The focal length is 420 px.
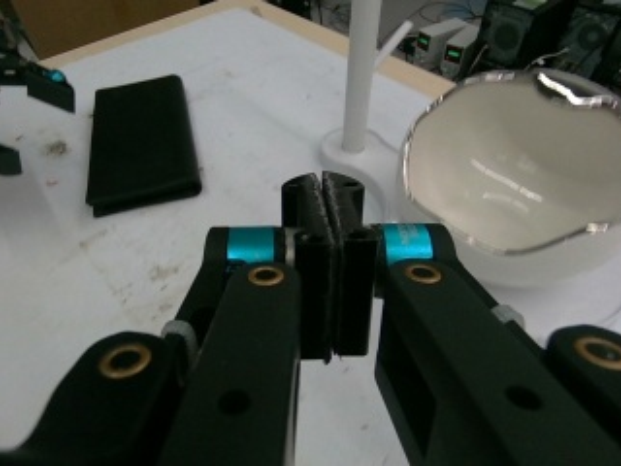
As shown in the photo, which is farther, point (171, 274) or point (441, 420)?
point (171, 274)

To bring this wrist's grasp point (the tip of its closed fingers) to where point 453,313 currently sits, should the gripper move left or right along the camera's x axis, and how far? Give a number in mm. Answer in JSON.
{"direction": "right", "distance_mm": 19}

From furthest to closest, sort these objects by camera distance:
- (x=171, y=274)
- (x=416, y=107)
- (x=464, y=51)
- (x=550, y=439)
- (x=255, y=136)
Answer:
(x=464, y=51) > (x=416, y=107) > (x=255, y=136) > (x=171, y=274) > (x=550, y=439)

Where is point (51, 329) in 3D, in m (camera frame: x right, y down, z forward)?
(-0.174, 0.064, 0.271)

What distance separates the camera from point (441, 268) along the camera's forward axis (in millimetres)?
77

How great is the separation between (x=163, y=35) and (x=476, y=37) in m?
1.310

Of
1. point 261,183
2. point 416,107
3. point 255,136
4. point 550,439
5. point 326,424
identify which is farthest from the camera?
point 416,107

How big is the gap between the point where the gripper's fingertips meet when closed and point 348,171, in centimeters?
26.4

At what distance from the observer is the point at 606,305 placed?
27.0cm

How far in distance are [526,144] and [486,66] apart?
1.445 meters

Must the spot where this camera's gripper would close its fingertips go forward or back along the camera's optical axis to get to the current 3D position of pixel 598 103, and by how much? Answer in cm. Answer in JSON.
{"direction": "forward", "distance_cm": 12.1}

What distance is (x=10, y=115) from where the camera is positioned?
44.6 cm

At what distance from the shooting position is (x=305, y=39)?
0.558m

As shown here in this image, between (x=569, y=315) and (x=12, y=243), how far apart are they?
40.2cm

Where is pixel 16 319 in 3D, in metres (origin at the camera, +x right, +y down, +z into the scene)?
(-0.202, 0.059, 0.276)

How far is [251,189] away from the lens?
0.362 metres

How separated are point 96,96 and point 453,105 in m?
0.361

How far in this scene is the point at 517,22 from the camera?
54.57 inches

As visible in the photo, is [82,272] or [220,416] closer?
[220,416]

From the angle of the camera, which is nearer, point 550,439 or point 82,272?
point 550,439

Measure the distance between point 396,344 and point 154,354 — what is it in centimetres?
4.4

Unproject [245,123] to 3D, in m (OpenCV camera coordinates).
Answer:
(-0.067, -0.112, 0.429)

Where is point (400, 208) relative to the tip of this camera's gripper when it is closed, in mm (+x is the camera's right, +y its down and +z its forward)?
(55, -22, 160)

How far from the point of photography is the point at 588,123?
248 mm

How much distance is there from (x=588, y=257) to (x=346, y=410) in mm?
151

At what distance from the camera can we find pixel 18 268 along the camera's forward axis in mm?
305

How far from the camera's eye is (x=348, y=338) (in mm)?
98
